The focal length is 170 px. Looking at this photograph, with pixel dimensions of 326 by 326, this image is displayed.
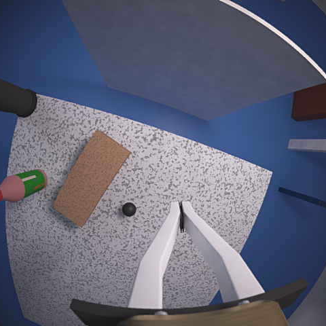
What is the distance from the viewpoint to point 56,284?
18.43 inches

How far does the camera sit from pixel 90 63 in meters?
1.258

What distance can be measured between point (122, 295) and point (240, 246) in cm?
47.8

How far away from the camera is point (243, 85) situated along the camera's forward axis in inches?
24.98

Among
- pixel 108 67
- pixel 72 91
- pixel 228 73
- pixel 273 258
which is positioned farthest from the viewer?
pixel 273 258

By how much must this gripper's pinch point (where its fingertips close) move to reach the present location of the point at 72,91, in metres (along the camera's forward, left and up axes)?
(1.109, 0.802, 0.661)

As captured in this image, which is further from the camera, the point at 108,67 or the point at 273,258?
the point at 273,258

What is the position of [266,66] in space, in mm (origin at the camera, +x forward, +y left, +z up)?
(441, -344, 324)

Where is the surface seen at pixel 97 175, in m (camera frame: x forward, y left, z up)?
(0.387, 0.156, -0.028)

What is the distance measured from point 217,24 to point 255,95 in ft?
1.411

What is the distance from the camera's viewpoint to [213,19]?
338 mm

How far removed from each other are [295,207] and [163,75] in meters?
2.157

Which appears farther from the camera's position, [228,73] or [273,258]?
[273,258]

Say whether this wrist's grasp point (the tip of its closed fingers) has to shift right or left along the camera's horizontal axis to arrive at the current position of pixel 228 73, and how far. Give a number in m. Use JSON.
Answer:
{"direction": "right", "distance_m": 0.244}

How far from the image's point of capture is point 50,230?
45.0 cm

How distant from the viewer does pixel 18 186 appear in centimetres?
29.6

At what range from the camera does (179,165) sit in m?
0.482

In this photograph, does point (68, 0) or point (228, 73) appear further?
point (228, 73)

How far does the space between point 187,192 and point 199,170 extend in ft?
0.228

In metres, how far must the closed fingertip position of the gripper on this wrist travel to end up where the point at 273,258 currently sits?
2.472

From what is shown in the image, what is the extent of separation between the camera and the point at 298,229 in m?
1.746

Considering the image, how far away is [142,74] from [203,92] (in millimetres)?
358

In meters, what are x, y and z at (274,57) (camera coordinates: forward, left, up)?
(0.380, -0.337, 0.323)

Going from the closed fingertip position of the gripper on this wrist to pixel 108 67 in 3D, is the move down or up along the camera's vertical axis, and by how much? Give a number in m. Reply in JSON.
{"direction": "up", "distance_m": 0.606}

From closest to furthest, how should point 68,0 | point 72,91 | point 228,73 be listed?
point 68,0
point 228,73
point 72,91

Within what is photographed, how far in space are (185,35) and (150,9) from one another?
0.480 feet

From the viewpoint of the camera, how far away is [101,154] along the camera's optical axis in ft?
1.258
